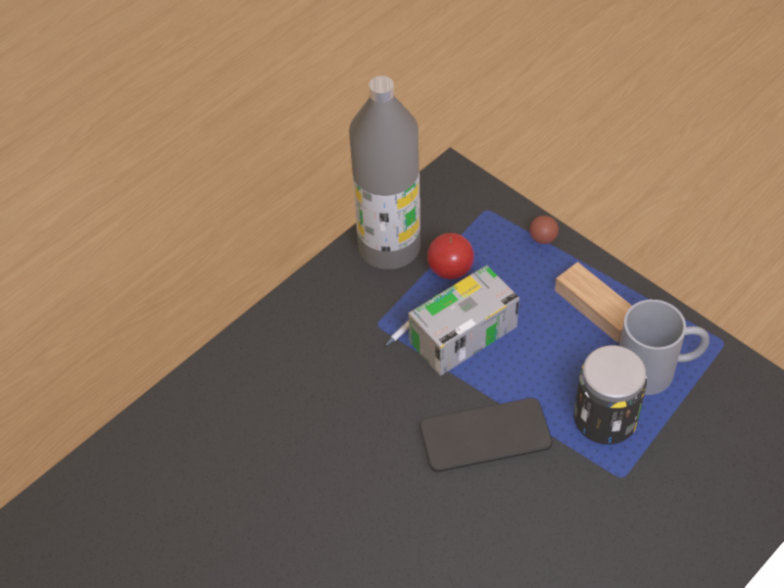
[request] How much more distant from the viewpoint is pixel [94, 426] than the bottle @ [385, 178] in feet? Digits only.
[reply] 3.2
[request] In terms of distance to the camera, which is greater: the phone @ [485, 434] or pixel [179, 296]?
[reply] pixel [179, 296]
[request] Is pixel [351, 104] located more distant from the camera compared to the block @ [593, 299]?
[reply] Yes
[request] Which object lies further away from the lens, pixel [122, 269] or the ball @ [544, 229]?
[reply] pixel [122, 269]
